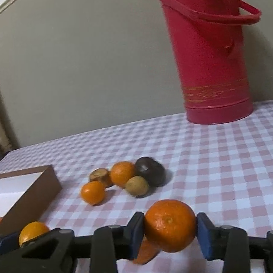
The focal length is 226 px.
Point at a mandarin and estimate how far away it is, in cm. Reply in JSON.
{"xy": [170, 225], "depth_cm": 12.3}
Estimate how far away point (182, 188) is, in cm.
27.2
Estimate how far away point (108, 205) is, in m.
0.273
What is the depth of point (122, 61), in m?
0.542
